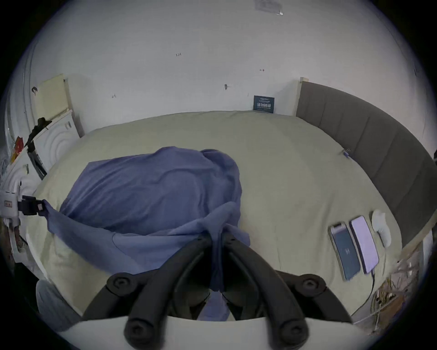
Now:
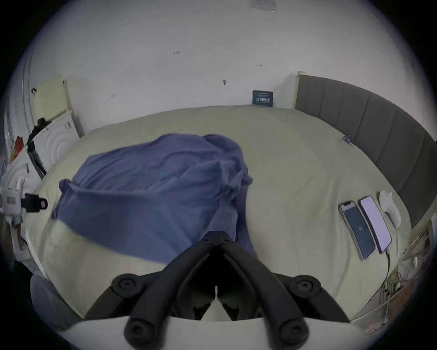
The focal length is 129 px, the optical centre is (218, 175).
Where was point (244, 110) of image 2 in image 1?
[244, 118]
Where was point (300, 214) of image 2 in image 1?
[289, 235]
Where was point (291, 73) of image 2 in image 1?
[294, 79]
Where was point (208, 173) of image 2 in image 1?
[205, 195]
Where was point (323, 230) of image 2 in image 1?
[308, 251]
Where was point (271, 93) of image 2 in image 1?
[272, 99]
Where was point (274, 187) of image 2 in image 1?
[267, 208]
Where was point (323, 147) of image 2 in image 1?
[321, 163]
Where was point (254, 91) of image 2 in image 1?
[255, 97]
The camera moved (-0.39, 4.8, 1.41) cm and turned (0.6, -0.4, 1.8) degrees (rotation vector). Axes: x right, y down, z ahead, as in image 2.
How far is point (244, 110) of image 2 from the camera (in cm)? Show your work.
Same point in image 1: (244, 118)
Lens distortion: too large to triangulate
Estimated depth ≈ 73.0 cm
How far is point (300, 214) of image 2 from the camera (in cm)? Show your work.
Same point in image 1: (289, 235)
Lens distortion: too large to triangulate
Estimated depth ≈ 20.3 cm
